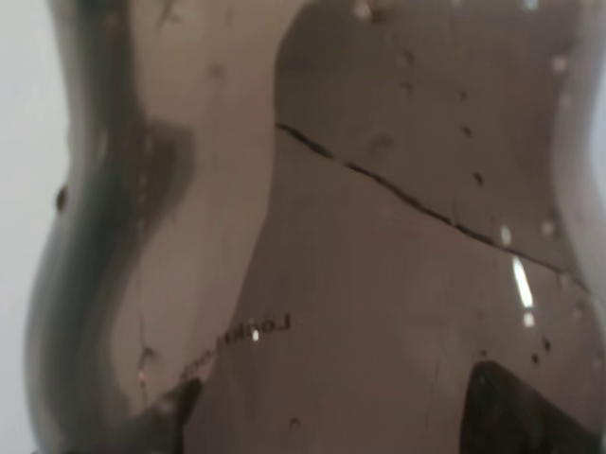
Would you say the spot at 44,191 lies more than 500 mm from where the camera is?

no

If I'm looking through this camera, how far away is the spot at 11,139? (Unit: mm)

It's roughly 223 mm from the lens.

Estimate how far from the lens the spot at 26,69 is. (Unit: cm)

21.6 cm from the camera.

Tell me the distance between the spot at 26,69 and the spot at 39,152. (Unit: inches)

Best guess: 1.4 in.

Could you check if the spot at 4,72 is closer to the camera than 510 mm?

yes

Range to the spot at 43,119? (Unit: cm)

Close to 23.3 cm.

